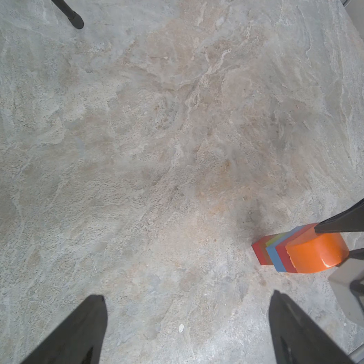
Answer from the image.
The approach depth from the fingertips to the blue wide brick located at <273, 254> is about 16.6 centimetres.
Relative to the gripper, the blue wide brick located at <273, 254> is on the right.
